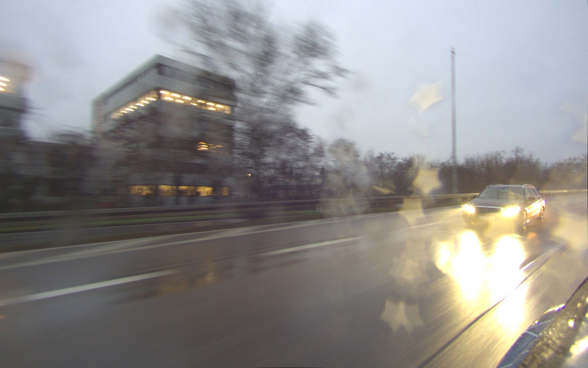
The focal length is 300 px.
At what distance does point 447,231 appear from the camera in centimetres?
941

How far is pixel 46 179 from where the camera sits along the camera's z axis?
22.5m

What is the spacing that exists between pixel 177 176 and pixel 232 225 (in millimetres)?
25062

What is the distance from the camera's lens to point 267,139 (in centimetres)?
1699

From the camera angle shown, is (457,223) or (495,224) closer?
(495,224)

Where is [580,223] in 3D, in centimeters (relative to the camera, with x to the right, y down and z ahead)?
(1097, 157, 1149)

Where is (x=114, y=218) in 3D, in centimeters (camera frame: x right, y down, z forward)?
(-475, 100, 823)

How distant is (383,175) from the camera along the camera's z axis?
179 feet

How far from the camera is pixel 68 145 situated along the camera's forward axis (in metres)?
24.8

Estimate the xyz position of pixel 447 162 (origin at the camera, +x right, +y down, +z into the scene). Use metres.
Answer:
(17.29, -1.86, 33.42)

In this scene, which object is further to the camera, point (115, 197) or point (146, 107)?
point (115, 197)

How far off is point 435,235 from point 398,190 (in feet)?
172

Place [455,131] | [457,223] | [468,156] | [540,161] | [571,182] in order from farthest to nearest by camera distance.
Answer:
[571,182] → [540,161] → [468,156] → [455,131] → [457,223]

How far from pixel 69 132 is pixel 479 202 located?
27.3 meters

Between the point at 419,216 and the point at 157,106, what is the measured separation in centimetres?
1204

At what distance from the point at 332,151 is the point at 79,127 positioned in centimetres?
2949

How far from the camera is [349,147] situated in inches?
1752

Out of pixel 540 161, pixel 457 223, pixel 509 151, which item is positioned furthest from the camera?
pixel 540 161

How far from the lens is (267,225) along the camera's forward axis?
10497 mm

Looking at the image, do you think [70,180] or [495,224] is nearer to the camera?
[495,224]

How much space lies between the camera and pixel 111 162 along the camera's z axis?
2658 centimetres

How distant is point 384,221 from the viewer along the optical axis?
11699 mm

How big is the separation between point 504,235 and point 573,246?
262 centimetres
